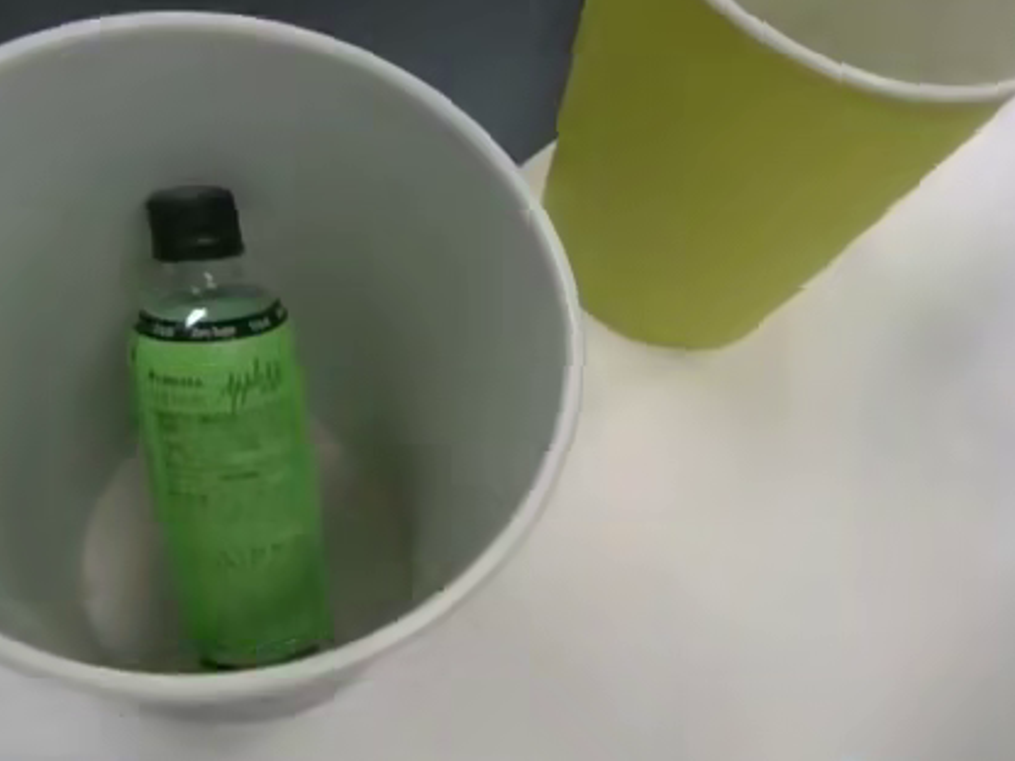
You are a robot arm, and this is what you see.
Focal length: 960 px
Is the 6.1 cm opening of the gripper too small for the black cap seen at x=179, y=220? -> No.
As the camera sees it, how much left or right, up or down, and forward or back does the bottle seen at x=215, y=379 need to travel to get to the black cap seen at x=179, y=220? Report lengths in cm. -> Left: 1.3 cm, up: 5.4 cm and forward: 0.1 cm.
